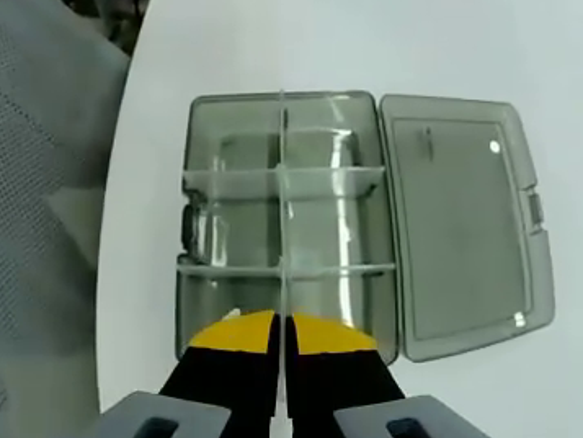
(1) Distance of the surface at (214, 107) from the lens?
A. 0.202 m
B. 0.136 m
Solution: A. 0.202 m
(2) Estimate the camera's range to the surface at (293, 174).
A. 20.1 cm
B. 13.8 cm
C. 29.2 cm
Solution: A. 20.1 cm
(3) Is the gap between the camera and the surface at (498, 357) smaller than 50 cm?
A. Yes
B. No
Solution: A. Yes
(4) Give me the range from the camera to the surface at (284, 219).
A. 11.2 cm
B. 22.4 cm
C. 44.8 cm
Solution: B. 22.4 cm
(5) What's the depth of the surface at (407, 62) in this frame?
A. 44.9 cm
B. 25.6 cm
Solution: B. 25.6 cm
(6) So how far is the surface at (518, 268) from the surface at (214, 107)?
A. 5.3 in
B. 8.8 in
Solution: B. 8.8 in
